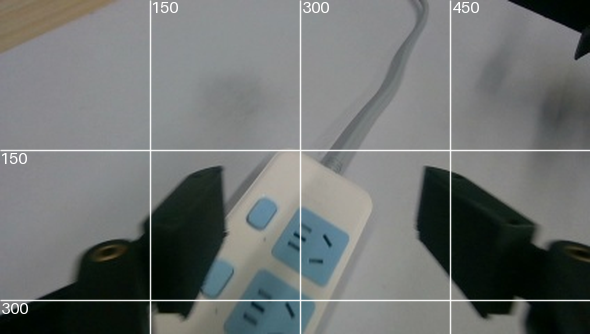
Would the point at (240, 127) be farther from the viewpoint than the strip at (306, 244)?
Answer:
yes
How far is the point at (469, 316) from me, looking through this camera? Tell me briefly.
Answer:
About 7.5 in from the camera.
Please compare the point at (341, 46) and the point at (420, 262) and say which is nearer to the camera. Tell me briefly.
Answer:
Should be the point at (420, 262).
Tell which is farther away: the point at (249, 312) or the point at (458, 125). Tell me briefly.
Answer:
The point at (458, 125) sits farther back.
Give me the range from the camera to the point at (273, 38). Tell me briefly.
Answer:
Maybe 11.7 in.
